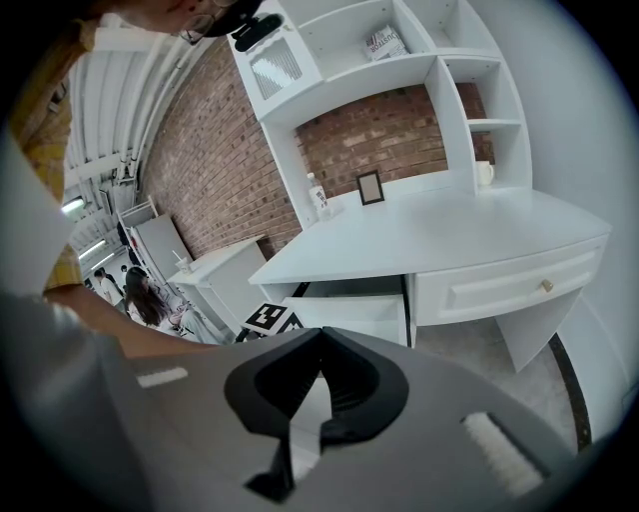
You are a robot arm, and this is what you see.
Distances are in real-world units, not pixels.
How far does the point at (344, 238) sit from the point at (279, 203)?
Roughly 29.1 in.
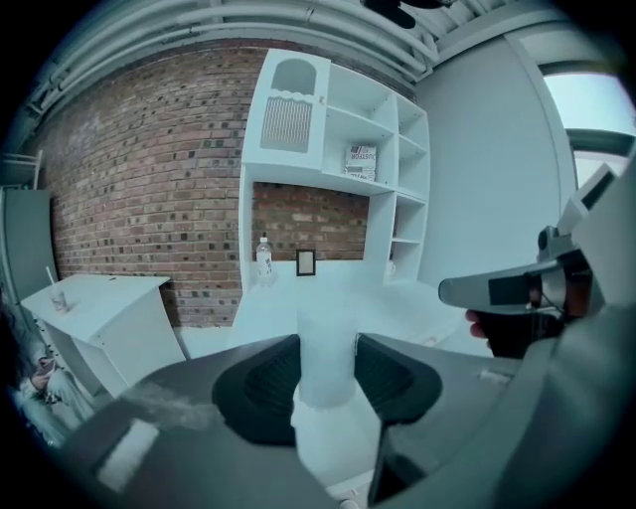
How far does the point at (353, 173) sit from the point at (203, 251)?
Roughly 37.5 in.
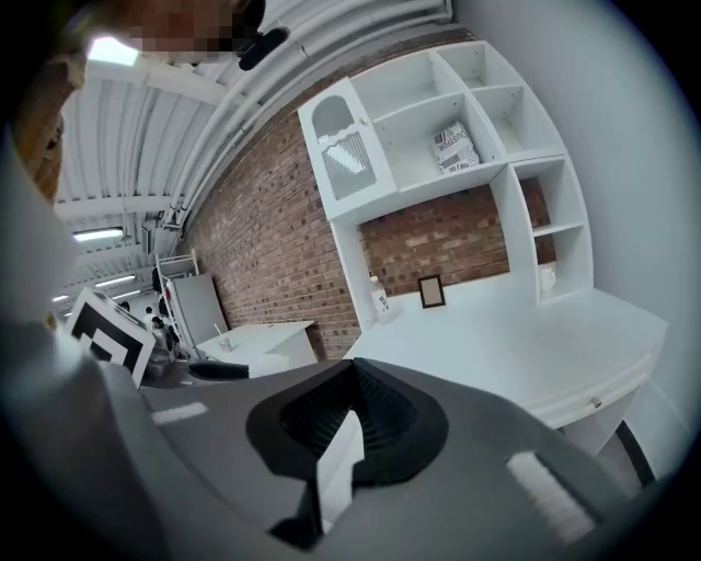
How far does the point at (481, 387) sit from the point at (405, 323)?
Roughly 16.7 in.
